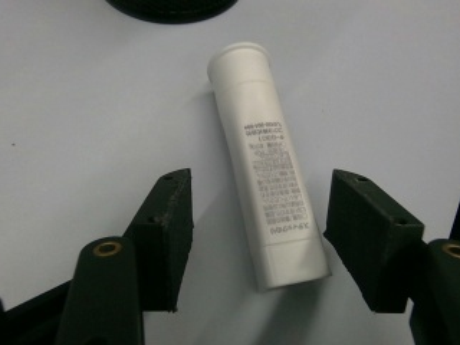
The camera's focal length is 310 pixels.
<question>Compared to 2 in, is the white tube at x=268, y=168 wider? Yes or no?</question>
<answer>no</answer>
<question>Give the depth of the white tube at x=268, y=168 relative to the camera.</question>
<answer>10.0 cm</answer>
